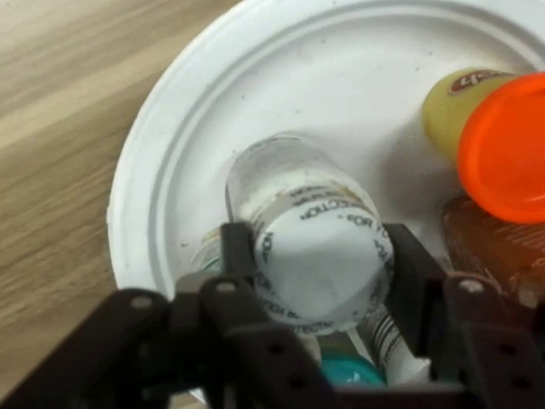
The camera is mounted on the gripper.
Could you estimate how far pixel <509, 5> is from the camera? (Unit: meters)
approx. 0.211 m
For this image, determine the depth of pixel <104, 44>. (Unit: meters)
approx. 0.217 m
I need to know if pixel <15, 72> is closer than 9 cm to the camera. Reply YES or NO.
NO
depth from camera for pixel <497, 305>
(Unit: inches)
approx. 5.0 in
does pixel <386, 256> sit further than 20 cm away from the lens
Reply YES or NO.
NO
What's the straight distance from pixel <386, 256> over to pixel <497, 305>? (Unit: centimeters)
approx. 3.6 cm
